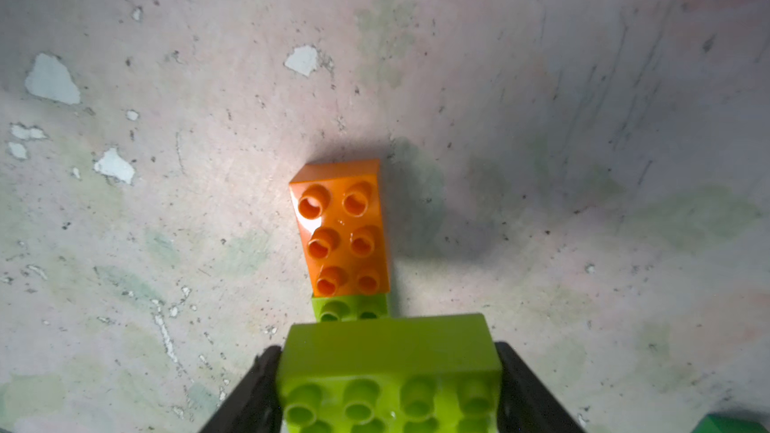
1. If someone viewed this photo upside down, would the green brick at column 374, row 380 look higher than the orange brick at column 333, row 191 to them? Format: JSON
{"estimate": "yes"}
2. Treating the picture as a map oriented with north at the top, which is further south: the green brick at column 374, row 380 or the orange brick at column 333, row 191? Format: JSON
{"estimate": "the green brick"}
